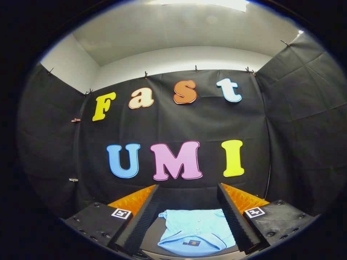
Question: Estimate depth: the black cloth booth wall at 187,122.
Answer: 0.868 metres

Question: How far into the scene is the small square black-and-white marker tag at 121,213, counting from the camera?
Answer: 0.062 metres

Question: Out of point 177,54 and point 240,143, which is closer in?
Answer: point 240,143

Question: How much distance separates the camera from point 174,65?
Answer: 1.323 metres

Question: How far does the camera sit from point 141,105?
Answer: 0.976 metres

